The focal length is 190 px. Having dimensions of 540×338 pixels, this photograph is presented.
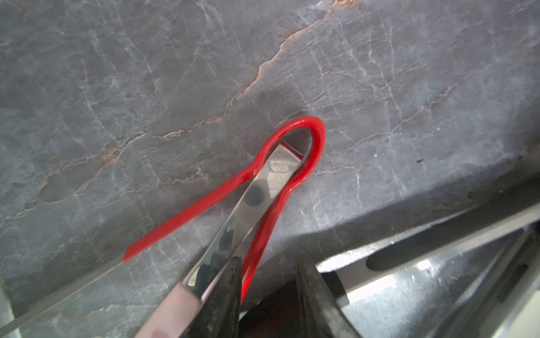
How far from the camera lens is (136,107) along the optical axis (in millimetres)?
105

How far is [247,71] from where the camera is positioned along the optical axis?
10.2cm

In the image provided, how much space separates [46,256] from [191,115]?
0.13 m

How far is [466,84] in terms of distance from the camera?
0.10 metres

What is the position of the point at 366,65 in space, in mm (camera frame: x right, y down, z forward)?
(51, -48, 100)

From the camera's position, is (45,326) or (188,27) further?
(45,326)

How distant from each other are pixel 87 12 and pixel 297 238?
0.16m

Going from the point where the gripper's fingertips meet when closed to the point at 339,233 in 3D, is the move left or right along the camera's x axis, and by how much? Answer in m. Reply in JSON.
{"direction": "right", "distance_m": 0.041}

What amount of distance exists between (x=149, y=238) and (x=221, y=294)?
7.2 cm

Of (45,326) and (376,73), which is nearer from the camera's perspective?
(376,73)

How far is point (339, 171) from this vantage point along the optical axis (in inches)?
4.25

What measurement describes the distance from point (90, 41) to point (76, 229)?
0.338 ft

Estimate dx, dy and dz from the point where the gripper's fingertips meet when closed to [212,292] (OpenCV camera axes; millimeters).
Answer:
(-21, -5, -25)

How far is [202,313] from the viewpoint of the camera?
2.40 inches

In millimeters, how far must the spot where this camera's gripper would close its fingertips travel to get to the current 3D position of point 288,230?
24

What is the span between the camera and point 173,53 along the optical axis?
10.1 cm

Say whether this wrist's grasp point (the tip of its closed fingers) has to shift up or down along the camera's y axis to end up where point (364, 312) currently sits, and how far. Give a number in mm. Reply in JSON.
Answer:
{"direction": "down", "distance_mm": 39}

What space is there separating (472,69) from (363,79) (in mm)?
57

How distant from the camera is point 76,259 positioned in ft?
0.39

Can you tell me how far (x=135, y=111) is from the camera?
10.6 cm

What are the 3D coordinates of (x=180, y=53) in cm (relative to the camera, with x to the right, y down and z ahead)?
(-4.8, -5.4, 10.1)

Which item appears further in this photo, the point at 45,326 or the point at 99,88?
the point at 45,326

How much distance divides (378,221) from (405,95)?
2.65 inches

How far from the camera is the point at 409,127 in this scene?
10.4 centimetres

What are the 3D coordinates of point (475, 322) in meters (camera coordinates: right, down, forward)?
(0.124, 0.091, 0.114)
